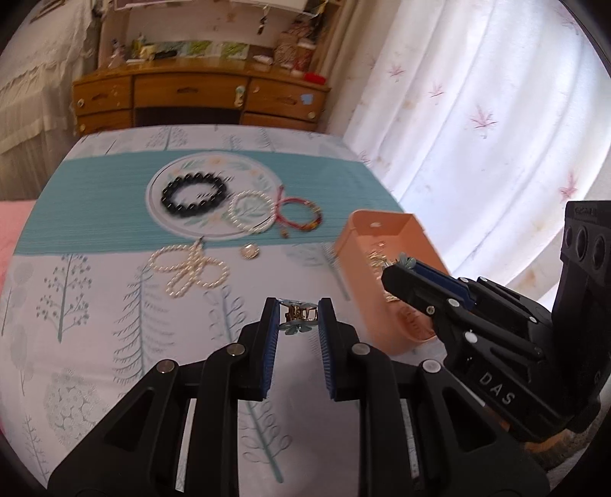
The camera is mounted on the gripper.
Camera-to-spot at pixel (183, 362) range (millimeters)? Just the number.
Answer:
160
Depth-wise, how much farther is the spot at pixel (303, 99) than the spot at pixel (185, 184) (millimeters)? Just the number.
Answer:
575
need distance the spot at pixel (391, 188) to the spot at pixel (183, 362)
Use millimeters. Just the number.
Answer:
657
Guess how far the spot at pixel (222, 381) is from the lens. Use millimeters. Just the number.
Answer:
60
